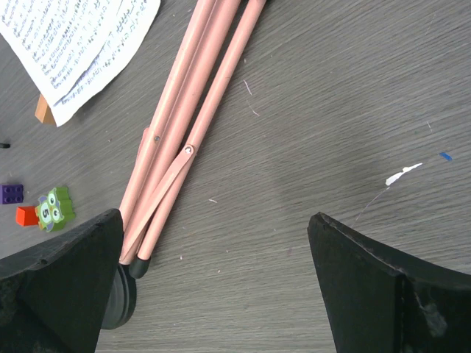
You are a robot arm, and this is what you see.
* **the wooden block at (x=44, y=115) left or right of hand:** left
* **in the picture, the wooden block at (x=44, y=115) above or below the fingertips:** above
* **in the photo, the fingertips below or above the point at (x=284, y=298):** above
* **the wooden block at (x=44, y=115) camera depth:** 44.4 cm
